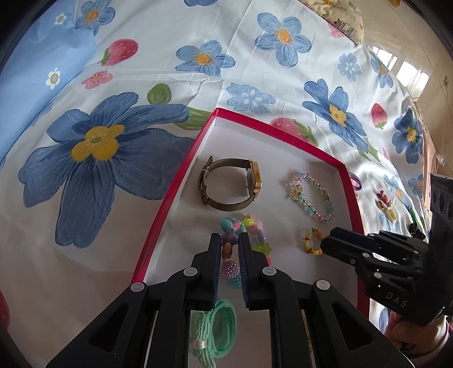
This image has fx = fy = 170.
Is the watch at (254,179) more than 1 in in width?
yes

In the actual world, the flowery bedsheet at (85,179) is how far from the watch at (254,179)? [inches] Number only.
7.5

